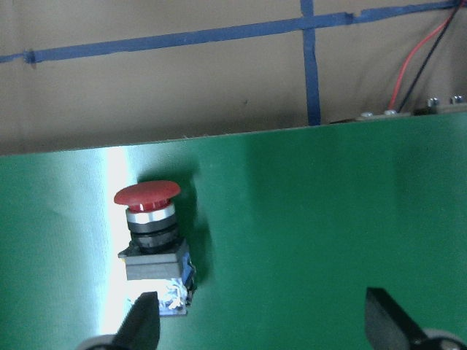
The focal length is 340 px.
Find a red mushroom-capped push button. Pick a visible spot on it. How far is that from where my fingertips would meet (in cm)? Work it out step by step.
Where the fingertips would meet: pixel (259, 297), depth ≈ 16.0 cm
Red mushroom-capped push button: pixel (149, 196), depth ≈ 20.0 cm
Ahead = object depth - fingertip depth = 20.0 - 16.0 = 4.0 cm
Right of the fingertips ≈ -6.2 cm
Down from the fingertips ≈ -4.5 cm
Straight-line distance = √(ahead² + right² + down²) = √(4.0² + (-6.2)² + (-4.5)²) = 8.6 cm
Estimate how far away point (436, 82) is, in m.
0.270
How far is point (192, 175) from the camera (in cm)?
22.3
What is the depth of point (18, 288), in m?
0.240
